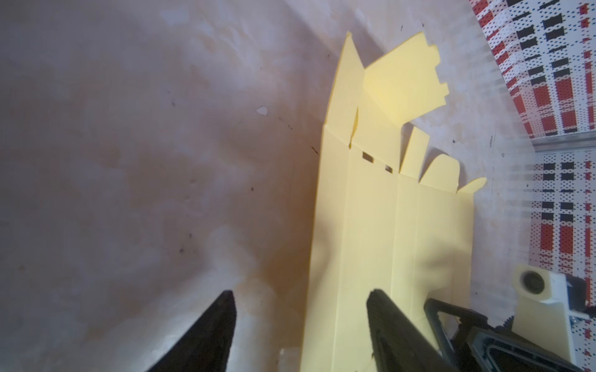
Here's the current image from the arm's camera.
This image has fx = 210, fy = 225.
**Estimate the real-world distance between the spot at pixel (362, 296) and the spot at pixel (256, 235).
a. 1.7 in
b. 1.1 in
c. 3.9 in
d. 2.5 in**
c. 3.9 in

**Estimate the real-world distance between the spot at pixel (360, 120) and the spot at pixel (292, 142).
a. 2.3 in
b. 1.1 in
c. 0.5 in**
a. 2.3 in

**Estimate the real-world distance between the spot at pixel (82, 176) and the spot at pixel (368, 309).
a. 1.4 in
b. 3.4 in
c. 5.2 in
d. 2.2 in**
c. 5.2 in

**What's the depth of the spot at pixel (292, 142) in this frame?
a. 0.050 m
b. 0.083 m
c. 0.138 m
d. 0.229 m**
c. 0.138 m

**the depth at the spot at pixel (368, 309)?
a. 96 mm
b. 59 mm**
a. 96 mm

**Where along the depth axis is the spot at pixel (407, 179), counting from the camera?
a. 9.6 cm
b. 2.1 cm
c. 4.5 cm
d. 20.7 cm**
d. 20.7 cm

